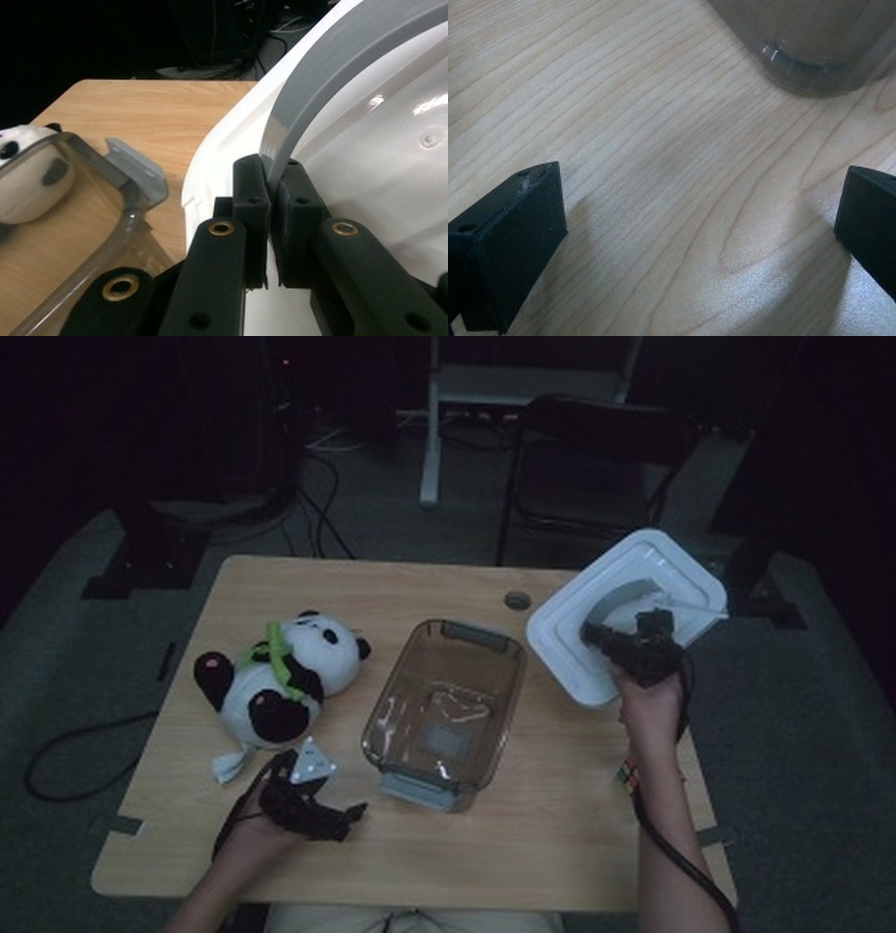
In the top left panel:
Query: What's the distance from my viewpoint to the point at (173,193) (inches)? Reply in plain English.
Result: The point at (173,193) appears at a camera distance of 13.9 inches.
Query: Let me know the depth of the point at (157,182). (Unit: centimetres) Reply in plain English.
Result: The point at (157,182) lies at roughly 21.6 centimetres from the camera.
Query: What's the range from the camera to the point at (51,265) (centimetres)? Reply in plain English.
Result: The point at (51,265) sits 34.0 centimetres from the camera.
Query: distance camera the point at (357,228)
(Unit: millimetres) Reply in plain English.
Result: Along the camera's viewing axis, the point at (357,228) is 72 millimetres out.
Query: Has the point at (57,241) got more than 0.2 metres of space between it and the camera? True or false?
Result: true
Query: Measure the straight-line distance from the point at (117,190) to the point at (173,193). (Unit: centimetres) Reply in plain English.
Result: Measured point to point, the point at (117,190) and the point at (173,193) are 16.3 centimetres apart.
